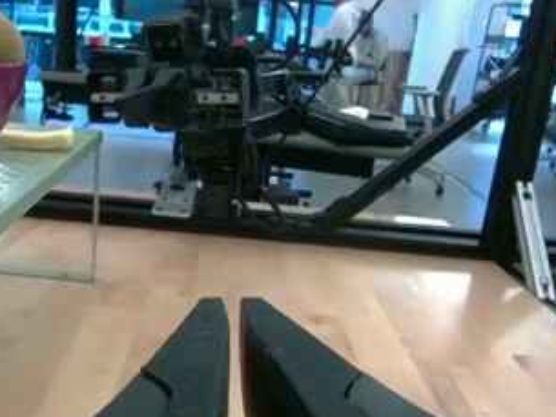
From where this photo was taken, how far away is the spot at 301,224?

77.5 cm.

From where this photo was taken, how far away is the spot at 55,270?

58.5 cm.

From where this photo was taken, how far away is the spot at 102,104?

61.1 cm.

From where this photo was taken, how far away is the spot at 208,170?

76.2 cm.

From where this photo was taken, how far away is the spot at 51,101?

126.0 cm.

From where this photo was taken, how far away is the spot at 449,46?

497.5 cm.

